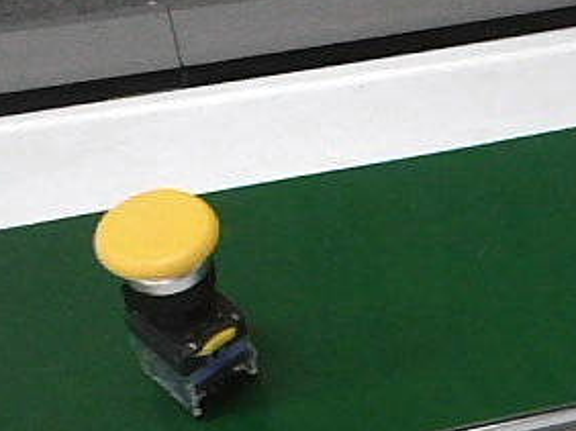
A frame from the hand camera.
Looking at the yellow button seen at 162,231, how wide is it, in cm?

3.8

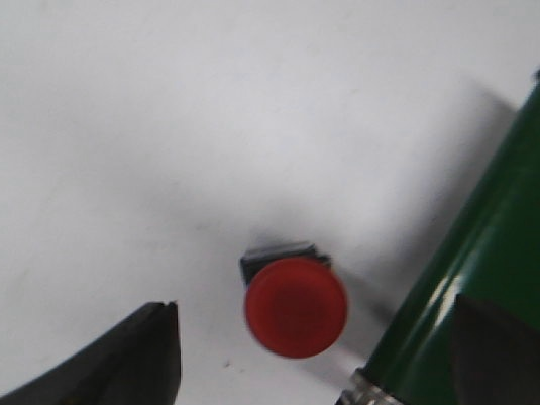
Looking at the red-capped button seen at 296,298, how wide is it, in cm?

3.8

